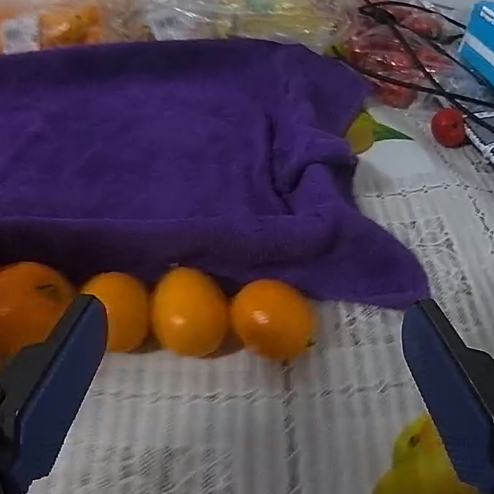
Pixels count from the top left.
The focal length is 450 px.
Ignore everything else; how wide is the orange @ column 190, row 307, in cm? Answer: ~3.2 centimeters.
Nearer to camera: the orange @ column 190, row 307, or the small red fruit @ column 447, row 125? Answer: The orange.
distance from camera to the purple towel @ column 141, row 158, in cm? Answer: ~27.9 centimeters.
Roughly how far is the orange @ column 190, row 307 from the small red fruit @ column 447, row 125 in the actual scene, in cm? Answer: ~21.8 centimeters.
